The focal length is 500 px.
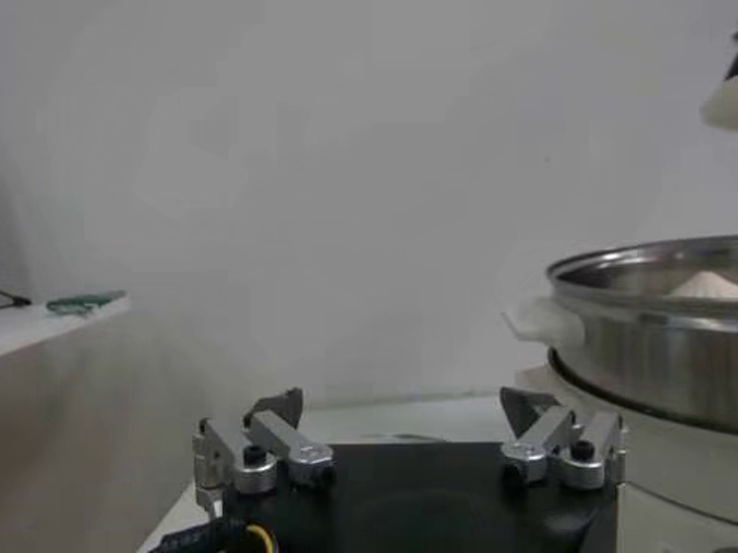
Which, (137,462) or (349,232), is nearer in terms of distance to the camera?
(349,232)

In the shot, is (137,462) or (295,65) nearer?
(295,65)

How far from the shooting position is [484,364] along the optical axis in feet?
2.35

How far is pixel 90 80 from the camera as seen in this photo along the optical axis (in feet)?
2.35

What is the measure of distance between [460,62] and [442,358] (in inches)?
16.17

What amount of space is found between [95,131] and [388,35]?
0.45 m

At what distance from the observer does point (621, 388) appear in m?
0.31

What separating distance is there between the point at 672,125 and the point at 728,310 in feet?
1.62

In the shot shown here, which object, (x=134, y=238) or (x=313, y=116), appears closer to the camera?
(x=313, y=116)

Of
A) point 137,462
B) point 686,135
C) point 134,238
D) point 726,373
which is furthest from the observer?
point 137,462

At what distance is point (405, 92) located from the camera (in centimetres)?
67.1

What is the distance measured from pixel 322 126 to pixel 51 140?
40.9 centimetres

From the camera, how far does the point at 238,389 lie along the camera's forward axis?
30.09 inches

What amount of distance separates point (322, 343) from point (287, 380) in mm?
81

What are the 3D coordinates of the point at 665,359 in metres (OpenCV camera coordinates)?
(0.170, 0.048, 0.279)

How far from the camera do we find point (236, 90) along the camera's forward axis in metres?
0.70

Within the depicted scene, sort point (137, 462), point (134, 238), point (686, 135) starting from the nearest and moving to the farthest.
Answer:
point (686, 135) < point (134, 238) < point (137, 462)

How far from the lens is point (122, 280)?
2.483 feet

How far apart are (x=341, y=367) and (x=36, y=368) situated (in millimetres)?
498

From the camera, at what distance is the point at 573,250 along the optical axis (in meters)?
0.68

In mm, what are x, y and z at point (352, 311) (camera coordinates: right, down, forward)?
(-24, 52, 726)

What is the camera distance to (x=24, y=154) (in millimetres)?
744

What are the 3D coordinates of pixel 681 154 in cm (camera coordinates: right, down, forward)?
(41.3, -16.2, 64.2)
